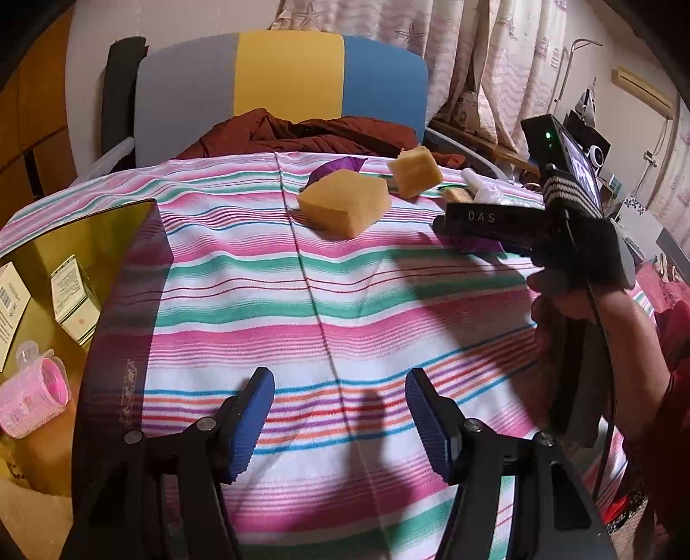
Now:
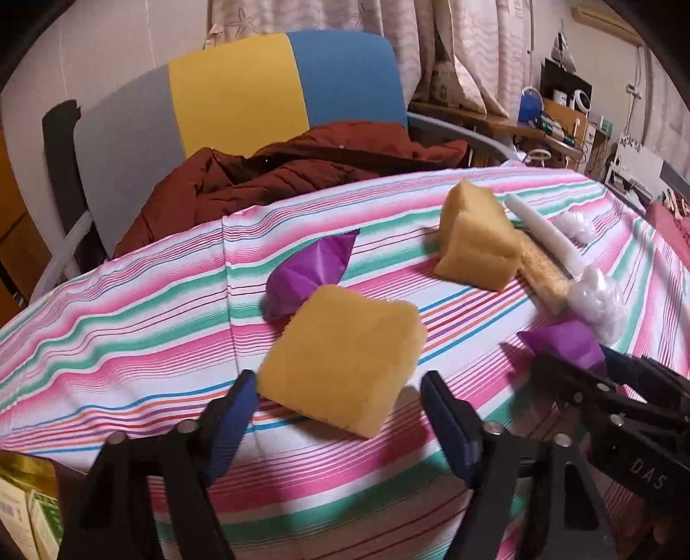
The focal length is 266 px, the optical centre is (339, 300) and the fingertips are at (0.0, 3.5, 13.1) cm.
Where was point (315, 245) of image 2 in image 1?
[342, 159]
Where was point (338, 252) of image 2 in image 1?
[354, 164]
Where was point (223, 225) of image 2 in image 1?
[275, 154]
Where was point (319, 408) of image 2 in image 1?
[330, 203]
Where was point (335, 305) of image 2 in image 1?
[350, 174]
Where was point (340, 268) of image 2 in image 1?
[353, 171]
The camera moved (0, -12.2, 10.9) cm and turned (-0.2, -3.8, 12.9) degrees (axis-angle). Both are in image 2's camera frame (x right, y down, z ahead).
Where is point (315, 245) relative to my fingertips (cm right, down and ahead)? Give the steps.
In image 1: (342, 159)
Lens distortion: too large to triangulate
Depth ≈ 15.0 cm
Right of the camera = (x − centre x) × depth ÷ focal length = (315 − 339) × 15.0 ÷ 266 = -1.4 cm
Down from the camera = (y − centre y) × depth ÷ focal length = (245 − 300) × 15.0 ÷ 266 = -3.1 cm
From the fingertips = (right, down, depth) − fingertips = (-1.4, -3.1, 15.0) − (0.0, 3.5, 13.1) = (-1.4, -6.6, 1.9) cm
Between the fingers? no
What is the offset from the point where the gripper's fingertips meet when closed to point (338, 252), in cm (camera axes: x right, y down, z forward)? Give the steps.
In image 1: (354, 164)
Lens distortion: too large to triangulate
Depth ≈ 15.1 cm
Right of the camera = (x − centre x) × depth ÷ focal length = (338 − 339) × 15.1 ÷ 266 = -0.1 cm
Down from the camera = (y − centre y) × depth ÷ focal length = (252 − 300) × 15.1 ÷ 266 = -2.7 cm
From the fingertips = (right, down, depth) − fingertips = (-0.1, -2.7, 15.1) − (0.0, 3.5, 13.1) = (-0.1, -6.2, 2.0) cm
Between the fingers? no
